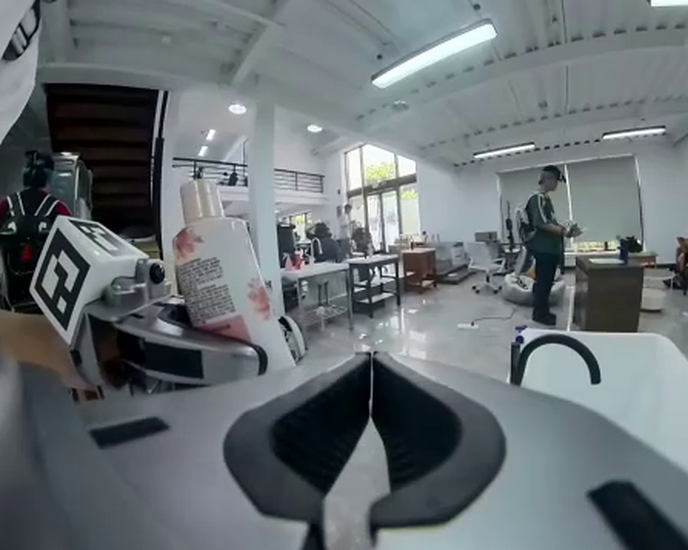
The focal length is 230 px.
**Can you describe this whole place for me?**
It is a bright, white-walled indoor workspace with a high ceiling, strip lights and a shiny grey floor. Tables and a few people are spread around the room, with tall windows at the back and a railed upper level. Up close there are dark gripper jaws, a pale bottle with pink flowers, and a white basin with a black curved tap.

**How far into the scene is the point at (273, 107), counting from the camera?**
231 cm.

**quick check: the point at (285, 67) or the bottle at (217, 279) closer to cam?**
The bottle at (217, 279).

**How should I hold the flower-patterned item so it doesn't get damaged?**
Grip its body gently but firmly, without squashing it

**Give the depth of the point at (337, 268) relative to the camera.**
284 cm.

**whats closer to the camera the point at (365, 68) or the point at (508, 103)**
The point at (365, 68).

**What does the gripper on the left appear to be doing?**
Holding up a bottle

